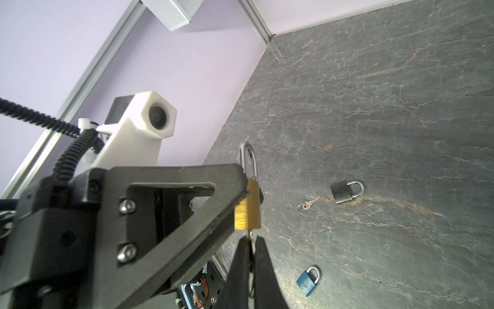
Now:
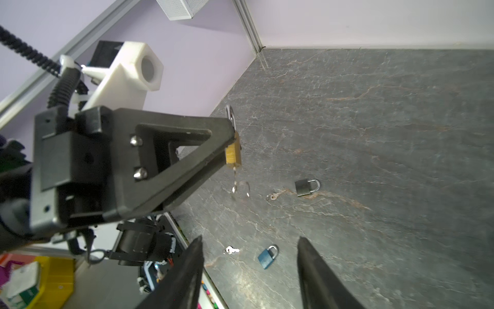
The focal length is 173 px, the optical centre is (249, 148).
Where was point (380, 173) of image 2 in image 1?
[451, 164]
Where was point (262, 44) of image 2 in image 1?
[271, 32]
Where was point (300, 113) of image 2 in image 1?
[326, 100]
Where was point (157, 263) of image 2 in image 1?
[192, 284]
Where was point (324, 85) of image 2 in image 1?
[352, 61]
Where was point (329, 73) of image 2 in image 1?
[356, 45]
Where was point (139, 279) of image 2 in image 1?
[177, 300]
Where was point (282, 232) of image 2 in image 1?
[323, 250]
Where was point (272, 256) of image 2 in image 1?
[313, 281]
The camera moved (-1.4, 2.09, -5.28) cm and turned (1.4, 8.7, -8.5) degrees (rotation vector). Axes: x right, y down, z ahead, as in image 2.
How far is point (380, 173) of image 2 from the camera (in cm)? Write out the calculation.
Same point in image 1: (451, 164)
Lens distortion: small
With the camera's turn undone = (451, 164) rotated by (-1.4, -8.7, 8.5) degrees = (395, 190)
Disparity in y = 190 - 173 = 17 px
Pixels from centre = 190 - 148 = 42 px
Depth = (focal length * move down - pixels from centre * move ahead) / disparity = (173 * 2.09 - 42 * (-5.28)) / 17 = (361.57 - (-221.76)) / 17 = 583.33 / 17 = 34.3 cm
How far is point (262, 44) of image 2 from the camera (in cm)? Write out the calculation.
Same point in image 1: (271, 32)
Lens distortion: small, but non-square pixels can throw off triangulation
Estimated depth: about 80.5 cm
